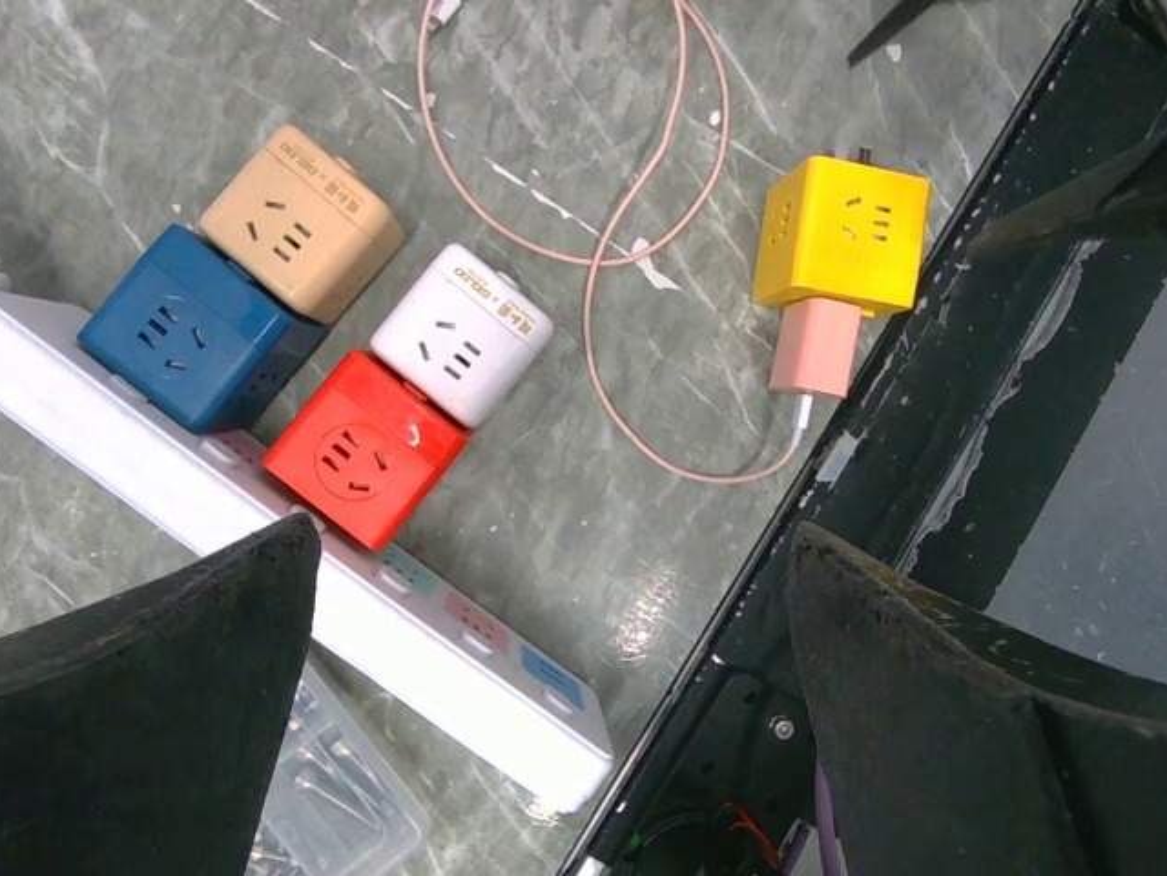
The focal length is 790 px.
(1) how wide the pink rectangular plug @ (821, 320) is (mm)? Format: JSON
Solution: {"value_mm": 35}
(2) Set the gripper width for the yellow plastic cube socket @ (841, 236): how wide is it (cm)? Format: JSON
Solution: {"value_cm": 7.2}
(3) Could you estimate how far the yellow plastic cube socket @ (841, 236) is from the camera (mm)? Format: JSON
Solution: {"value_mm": 346}
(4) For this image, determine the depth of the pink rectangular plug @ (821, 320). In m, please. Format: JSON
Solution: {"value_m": 0.356}
